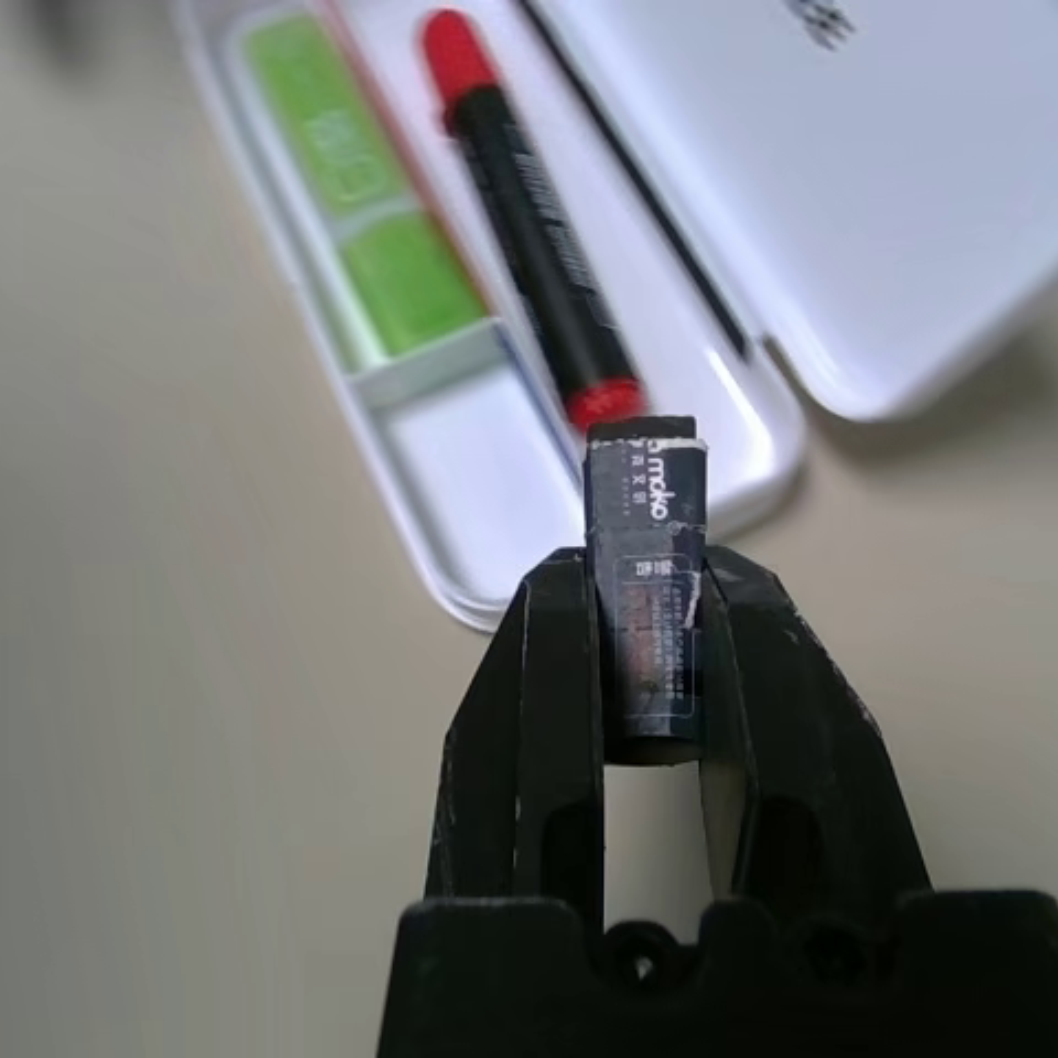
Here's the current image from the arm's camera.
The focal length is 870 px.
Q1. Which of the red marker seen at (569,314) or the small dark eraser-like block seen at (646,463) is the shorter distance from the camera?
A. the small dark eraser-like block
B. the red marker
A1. A.

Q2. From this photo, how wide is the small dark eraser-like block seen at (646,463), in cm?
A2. 1.3 cm.

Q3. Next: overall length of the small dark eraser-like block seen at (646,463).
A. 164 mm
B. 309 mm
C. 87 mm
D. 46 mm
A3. D.

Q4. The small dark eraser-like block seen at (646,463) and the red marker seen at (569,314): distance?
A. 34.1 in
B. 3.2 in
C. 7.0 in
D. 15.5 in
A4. B.

